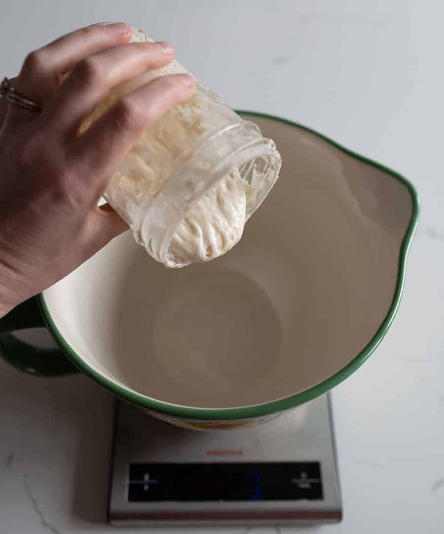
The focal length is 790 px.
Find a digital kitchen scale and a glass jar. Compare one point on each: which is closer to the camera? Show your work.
Digital kitchen scale: at (226, 470), depth ~ 52.9 cm
Glass jar: at (184, 163), depth ~ 42.9 cm
Comparison: 42.9 < 52.9
Closer to the camera: glass jar
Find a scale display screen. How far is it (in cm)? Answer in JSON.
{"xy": [224, 481], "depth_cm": 52.5}
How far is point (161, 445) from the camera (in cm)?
53.8
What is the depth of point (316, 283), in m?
0.61
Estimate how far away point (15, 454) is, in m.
0.55
